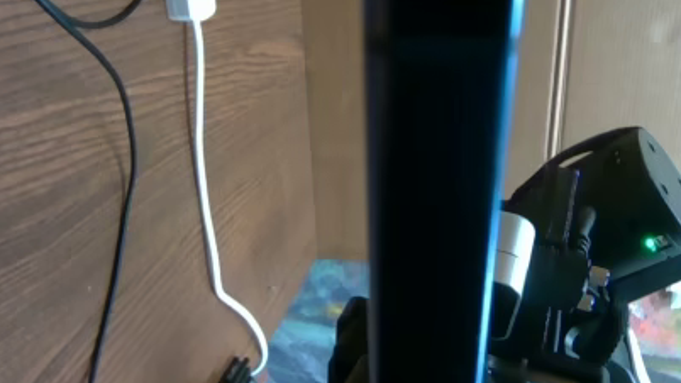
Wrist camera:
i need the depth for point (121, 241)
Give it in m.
0.477

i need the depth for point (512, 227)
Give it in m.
0.154

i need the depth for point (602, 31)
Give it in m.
0.844

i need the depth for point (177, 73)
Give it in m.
0.554

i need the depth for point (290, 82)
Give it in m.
0.889

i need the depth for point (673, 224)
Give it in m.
0.214

